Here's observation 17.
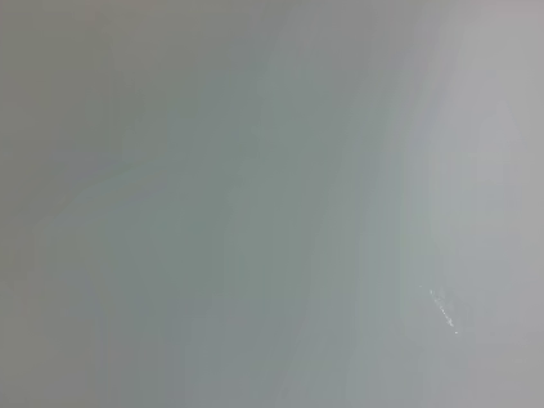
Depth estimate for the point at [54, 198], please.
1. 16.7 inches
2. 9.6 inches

1

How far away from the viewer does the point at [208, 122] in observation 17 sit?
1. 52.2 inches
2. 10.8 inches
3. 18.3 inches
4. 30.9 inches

3

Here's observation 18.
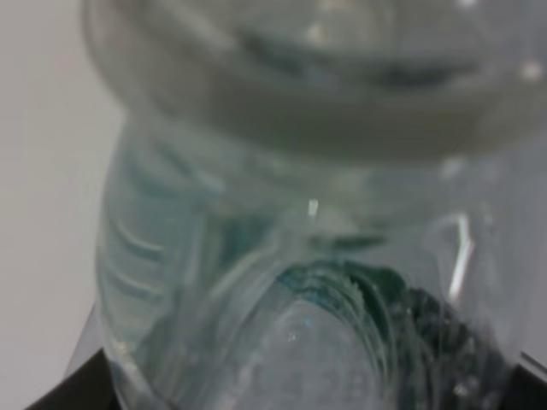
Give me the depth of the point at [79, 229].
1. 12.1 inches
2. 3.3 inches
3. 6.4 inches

1

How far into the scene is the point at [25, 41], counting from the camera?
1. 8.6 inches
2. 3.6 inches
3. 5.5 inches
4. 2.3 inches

1

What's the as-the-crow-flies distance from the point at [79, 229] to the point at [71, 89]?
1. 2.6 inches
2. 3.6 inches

2

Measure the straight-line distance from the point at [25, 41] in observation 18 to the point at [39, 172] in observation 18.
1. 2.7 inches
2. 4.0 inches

1

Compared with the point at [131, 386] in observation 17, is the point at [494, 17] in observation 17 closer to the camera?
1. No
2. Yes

1

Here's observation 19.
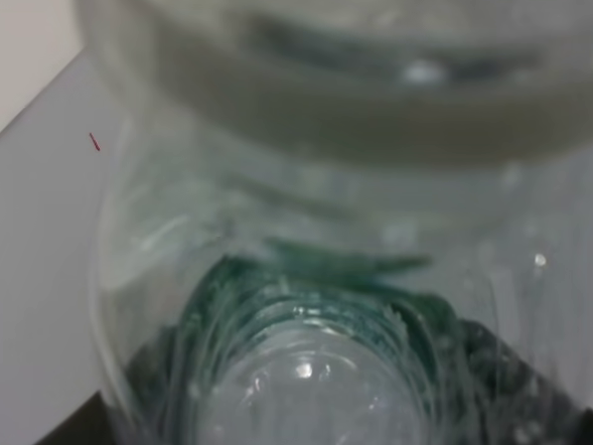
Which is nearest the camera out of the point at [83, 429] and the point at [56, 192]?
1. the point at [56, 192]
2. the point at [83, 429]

2

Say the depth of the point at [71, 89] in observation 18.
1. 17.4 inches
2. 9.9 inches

2

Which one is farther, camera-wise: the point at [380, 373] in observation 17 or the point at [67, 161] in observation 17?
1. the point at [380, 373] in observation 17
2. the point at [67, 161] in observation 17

2

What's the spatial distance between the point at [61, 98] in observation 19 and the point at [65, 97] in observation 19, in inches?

0.1 inches

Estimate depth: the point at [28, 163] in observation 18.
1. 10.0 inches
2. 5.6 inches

1

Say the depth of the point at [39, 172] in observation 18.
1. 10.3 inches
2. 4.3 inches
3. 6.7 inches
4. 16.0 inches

1

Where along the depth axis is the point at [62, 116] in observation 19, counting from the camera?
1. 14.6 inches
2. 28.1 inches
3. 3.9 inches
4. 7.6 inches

1

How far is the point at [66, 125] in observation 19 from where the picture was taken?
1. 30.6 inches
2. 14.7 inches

2

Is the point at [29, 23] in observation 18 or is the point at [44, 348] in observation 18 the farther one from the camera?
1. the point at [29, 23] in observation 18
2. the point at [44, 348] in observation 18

2

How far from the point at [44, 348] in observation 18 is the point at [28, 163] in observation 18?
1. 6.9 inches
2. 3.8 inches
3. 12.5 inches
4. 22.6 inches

1

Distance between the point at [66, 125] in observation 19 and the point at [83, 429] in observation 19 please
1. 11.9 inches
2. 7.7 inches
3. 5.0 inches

1

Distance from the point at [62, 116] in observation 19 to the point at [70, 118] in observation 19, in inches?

0.2 inches

